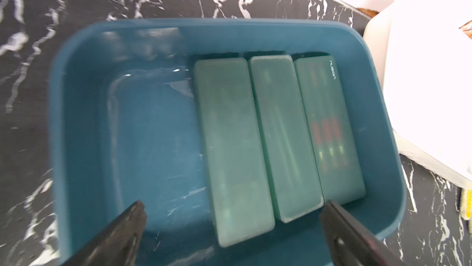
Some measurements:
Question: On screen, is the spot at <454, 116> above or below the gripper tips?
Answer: Above

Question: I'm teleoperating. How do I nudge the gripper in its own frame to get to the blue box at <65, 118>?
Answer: 13.3 centimetres to the left, 1.7 centimetres up and 6.1 centimetres forward

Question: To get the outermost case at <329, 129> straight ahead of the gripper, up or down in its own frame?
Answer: Down

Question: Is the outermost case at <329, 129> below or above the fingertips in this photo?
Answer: Above

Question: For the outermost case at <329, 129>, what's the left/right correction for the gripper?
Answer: 13.2 centimetres to the right

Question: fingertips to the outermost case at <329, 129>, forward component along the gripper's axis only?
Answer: About 15.1 centimetres

